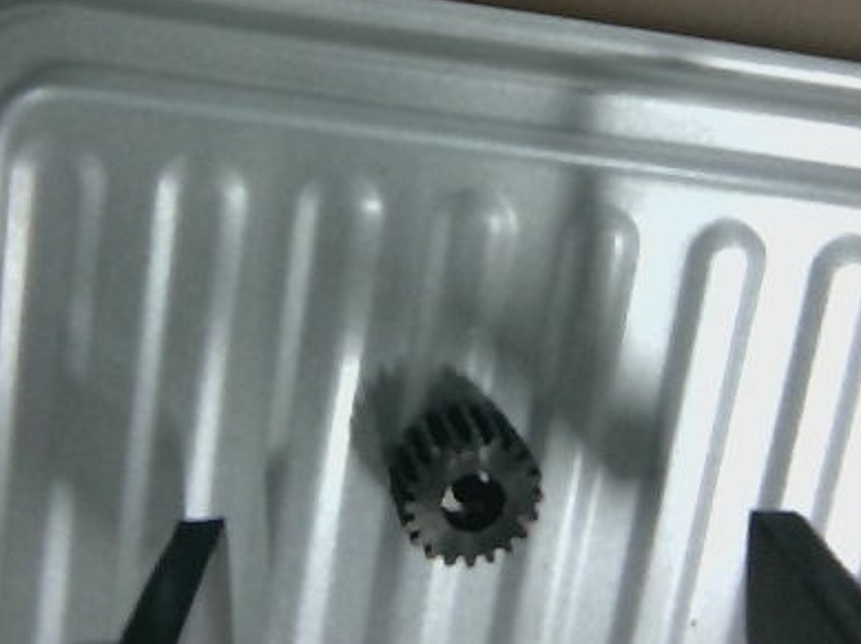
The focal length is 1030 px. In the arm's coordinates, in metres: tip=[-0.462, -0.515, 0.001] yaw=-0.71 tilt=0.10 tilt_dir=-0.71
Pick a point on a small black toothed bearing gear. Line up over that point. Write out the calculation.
Small black toothed bearing gear: pixel (463, 476)
Going straight down, the gripper lands at: (483, 554)
Offset right in the picture ≈ -0.004 m
Offset up in the picture ≈ 0.014 m
Picture right, in the arm's axes = (cos(yaw), sin(yaw)) = (cos(-0.71), sin(-0.71)) = (0.758, -0.652)
Picture up, in the arm's axes = (-sin(yaw), cos(yaw)) = (0.652, 0.758)
Move = offset right × picture right + offset up × picture up = -0.004 × (0.758, -0.652) + 0.014 × (0.652, 0.758) = (0.006, 0.013) m
New position = tip + move = (-0.462, -0.515) + (0.006, 0.013) = (-0.456, -0.502) m
Distance to move = √(0.006² + 0.013²) = 0.014 m
Lined up before moving (within 0.02 m)? 0.014 < 0.02, so yes
